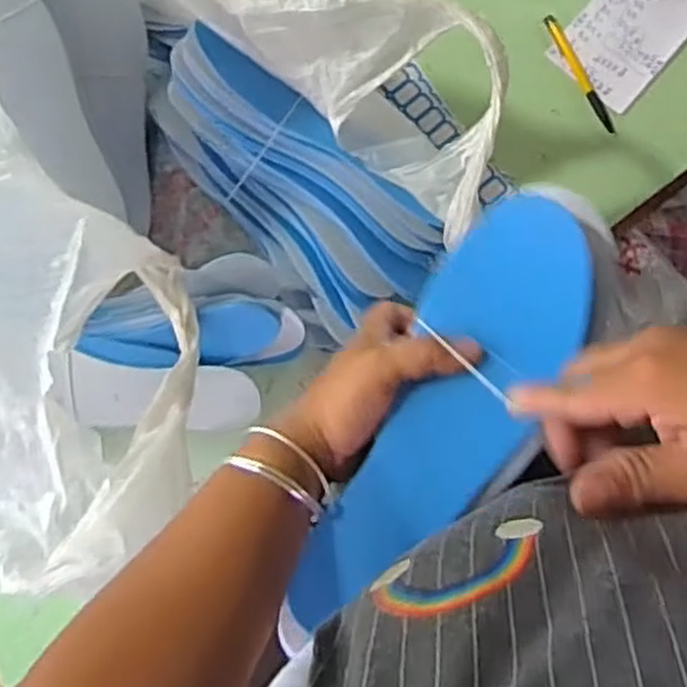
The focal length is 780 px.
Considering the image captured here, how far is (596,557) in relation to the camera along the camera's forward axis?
262 millimetres

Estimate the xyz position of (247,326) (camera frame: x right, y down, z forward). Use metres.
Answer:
(-0.075, -0.017, 0.659)

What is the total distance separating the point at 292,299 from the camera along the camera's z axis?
71.2cm

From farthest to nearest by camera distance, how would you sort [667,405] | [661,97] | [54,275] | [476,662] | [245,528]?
1. [661,97]
2. [54,275]
3. [245,528]
4. [667,405]
5. [476,662]

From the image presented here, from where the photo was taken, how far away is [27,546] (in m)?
0.600

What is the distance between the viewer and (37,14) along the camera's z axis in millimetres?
597

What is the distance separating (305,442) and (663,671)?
26.4cm

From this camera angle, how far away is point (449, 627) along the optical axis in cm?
25.3

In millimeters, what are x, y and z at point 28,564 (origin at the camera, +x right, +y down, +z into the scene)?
(-211, 146, 598)

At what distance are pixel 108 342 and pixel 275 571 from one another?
0.308m

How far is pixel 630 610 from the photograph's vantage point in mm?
232

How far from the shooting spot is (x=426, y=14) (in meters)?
0.567

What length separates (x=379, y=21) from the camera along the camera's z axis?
568 mm

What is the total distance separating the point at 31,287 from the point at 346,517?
26.4cm

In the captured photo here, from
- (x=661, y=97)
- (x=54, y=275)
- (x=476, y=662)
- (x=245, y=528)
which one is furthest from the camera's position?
(x=661, y=97)

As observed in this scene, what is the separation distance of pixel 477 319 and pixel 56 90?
1.328 feet

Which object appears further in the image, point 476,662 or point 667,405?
point 667,405

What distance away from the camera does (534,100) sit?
74.2cm

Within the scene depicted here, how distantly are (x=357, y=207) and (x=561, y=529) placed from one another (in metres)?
0.436

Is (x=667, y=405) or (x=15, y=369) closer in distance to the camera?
(x=667, y=405)

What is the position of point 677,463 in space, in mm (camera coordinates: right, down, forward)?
(129, 46, 292)

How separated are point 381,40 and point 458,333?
10.72 inches

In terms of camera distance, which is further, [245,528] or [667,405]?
[245,528]
